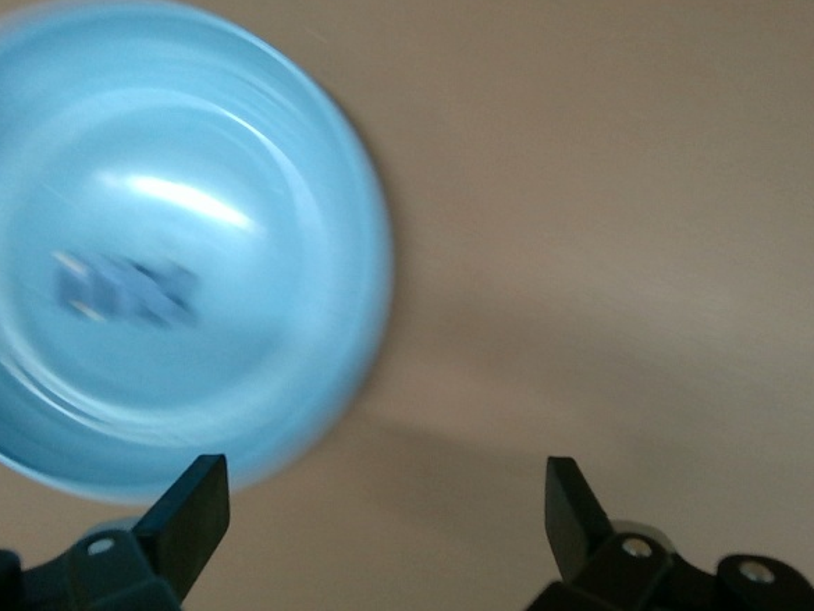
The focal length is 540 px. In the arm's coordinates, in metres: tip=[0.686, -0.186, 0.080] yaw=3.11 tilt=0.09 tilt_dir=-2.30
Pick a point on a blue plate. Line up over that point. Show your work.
Blue plate: at (182, 241)
Where the gripper would land: (388, 416)
Gap right in the picture ≈ -0.087 m
Gap up in the picture ≈ 0.080 m
Picture right, in the arm's axes = (cos(yaw), sin(yaw)) = (cos(3.11), sin(3.11)) = (-1.000, 0.032)
Picture up, in the arm's axes = (-sin(yaw), cos(yaw)) = (-0.032, -1.000)
Move = gap right * picture right + gap up * picture up = -0.087 * (-1.000, 0.032) + 0.080 * (-0.032, -1.000) = (0.084, -0.083) m
Target = tip + move = (0.686, -0.186) + (0.084, -0.083) = (0.770, -0.269) m
Length of the move = sqrt(0.084^2 + (-0.083)^2) = 0.118 m
Lined up already (within 0.02 m)? 0.118 >= 0.02, so no
